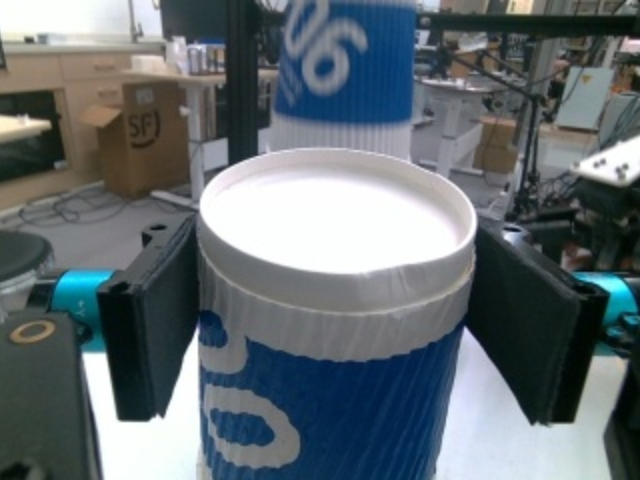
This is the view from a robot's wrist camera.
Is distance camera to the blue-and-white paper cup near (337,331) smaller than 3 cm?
No.
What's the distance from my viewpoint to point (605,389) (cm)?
45.9 cm.
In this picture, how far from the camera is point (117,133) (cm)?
235.6 cm.
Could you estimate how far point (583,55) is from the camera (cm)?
535.1 cm.
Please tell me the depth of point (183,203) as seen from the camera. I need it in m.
2.433 m.
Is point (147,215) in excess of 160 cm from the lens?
Yes.
